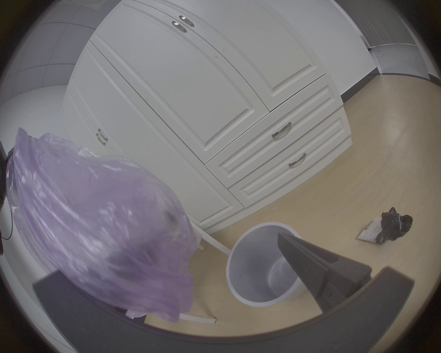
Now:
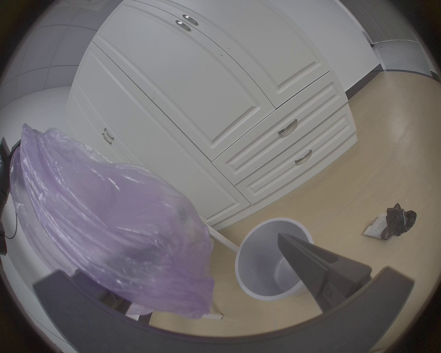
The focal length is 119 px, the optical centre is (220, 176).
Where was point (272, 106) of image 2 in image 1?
[266, 108]
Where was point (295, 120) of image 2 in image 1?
[290, 123]
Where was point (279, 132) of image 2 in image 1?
[273, 135]
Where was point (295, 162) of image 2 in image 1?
[289, 165]
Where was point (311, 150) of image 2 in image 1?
[305, 153]
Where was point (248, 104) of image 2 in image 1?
[242, 106]
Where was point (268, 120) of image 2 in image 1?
[262, 122]
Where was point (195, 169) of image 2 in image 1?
[188, 172]
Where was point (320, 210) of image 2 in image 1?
[314, 214]
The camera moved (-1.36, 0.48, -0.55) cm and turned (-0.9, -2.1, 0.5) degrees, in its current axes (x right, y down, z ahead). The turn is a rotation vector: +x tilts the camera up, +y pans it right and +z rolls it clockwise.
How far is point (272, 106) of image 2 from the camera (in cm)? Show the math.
Same point in image 1: (266, 108)
Lens distortion: too large to triangulate
Depth: about 45.2 cm
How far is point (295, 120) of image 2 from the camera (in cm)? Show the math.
Same point in image 1: (290, 123)
Lens distortion: too large to triangulate
Depth: about 45.0 cm
